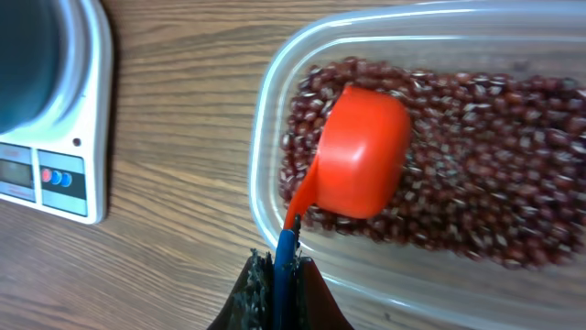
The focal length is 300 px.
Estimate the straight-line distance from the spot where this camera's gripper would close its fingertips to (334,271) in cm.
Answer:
11.7

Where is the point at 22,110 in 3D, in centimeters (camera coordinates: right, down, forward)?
(-20.4, -4.1, 22.4)

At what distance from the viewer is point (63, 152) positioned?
10.33 inches

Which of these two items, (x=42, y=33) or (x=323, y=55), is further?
(x=42, y=33)

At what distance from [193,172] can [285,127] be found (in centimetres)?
12.9

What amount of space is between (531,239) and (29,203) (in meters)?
0.403

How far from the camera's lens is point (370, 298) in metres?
0.193

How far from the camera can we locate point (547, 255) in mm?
130

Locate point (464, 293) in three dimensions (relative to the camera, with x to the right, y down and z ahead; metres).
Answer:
(0.102, 0.076, 0.173)

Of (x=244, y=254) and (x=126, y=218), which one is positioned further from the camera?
(x=126, y=218)

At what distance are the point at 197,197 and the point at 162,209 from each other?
0.126 ft

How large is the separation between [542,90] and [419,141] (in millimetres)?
55

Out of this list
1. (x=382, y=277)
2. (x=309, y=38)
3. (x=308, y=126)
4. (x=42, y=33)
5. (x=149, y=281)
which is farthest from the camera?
(x=149, y=281)

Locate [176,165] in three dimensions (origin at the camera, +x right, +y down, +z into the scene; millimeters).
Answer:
(-95, 1, 246)

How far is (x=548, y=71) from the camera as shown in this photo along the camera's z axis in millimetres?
126

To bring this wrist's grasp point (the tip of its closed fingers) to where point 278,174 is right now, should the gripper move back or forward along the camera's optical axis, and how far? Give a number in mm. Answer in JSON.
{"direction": "forward", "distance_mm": 45}

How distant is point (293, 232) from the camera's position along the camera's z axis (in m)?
0.097

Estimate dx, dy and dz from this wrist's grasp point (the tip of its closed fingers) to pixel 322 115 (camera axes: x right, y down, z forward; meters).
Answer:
(0.016, -0.059, 0.051)

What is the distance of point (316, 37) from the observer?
12.6cm

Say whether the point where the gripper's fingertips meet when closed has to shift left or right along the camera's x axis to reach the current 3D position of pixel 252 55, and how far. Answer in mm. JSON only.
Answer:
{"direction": "left", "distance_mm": 28}

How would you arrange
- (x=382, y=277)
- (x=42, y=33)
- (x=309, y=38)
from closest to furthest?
(x=309, y=38) < (x=382, y=277) < (x=42, y=33)

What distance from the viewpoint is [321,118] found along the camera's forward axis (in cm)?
14.6

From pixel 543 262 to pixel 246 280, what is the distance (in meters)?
0.135

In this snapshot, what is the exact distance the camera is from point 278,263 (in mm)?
84

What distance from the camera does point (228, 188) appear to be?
0.229m

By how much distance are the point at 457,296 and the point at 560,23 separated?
0.147m

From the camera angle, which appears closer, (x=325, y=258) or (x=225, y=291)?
(x=325, y=258)
